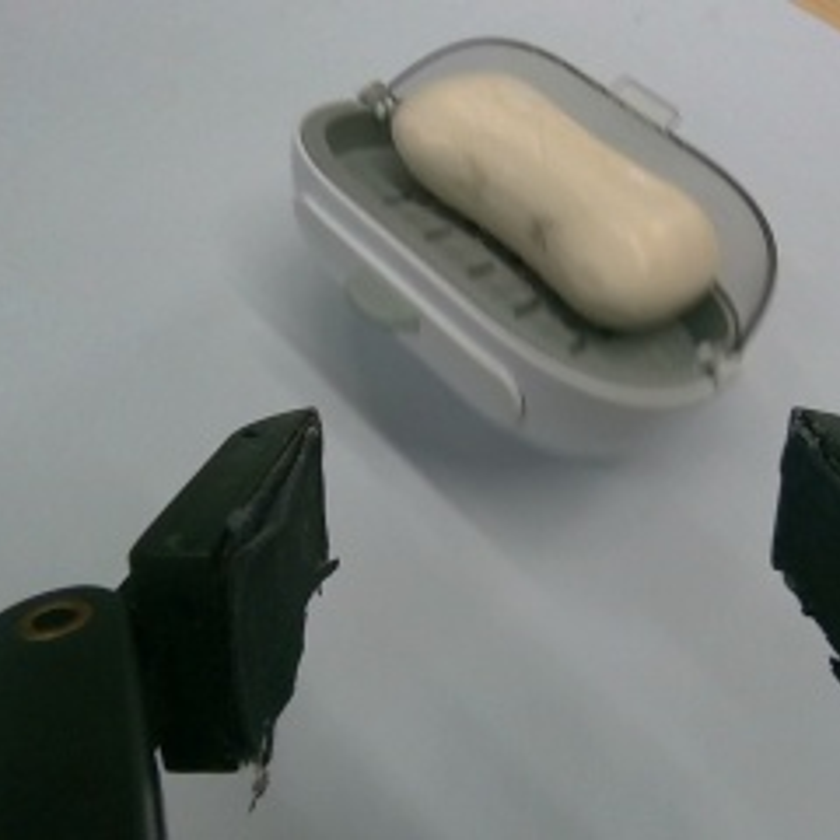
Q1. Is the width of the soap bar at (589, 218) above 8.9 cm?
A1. nope

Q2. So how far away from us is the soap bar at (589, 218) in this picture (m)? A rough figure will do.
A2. I'd say 0.18 m.

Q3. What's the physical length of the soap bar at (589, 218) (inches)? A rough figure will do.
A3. 4 in, roughly.

